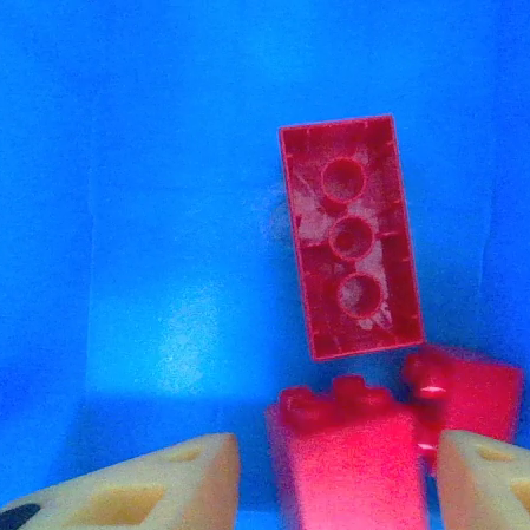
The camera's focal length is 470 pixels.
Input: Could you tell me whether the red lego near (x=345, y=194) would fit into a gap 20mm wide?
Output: Nope
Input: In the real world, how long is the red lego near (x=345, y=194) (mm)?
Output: ~63mm
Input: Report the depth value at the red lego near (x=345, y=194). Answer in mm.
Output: ~136mm
